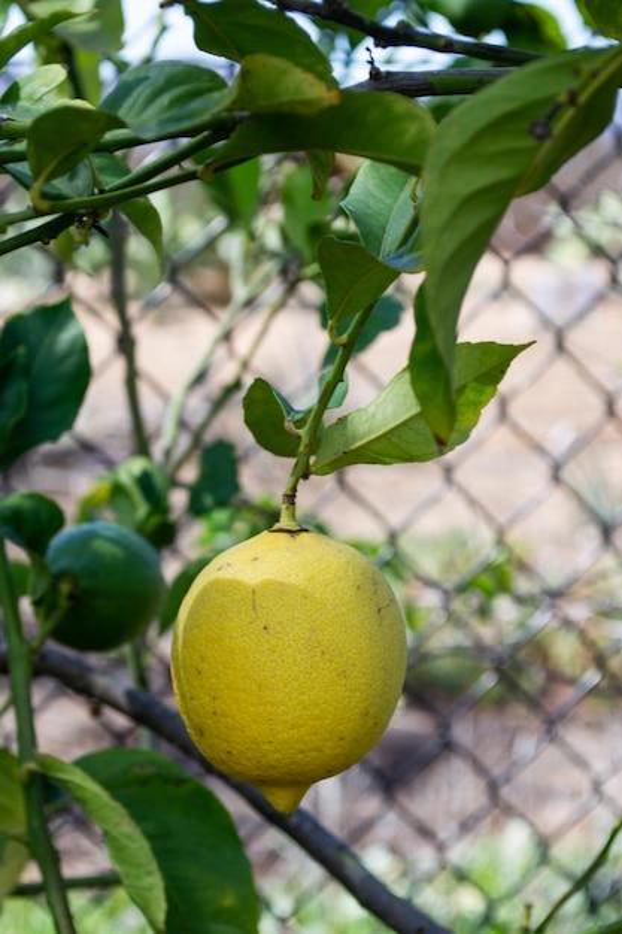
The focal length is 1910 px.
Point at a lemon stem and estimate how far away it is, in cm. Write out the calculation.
Position in the image: (316, 418)
Edge pixels: (278, 525), (373, 302)
Apparent span = sqrt((373 - 278)^2 + (525 - 302)^2) = 242 px
Actual span: about 7.8 cm
Depth = focal length * actual span / apparent span = 1910 * 7.8 / 242 = 61.6 cm
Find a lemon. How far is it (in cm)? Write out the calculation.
Position in the image: (288, 661)
Edge pixels: (270, 801), (306, 533)
Apparent span = sqrt((306 - 270)^2 + (801 - 533)^2) = 270 px
Actual span: about 8.4 cm
Depth = focal length * actual span / apparent span = 1910 * 8.4 / 270 = 59.4 cm
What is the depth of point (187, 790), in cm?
79.2
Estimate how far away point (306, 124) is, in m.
0.54
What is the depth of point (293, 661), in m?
0.58
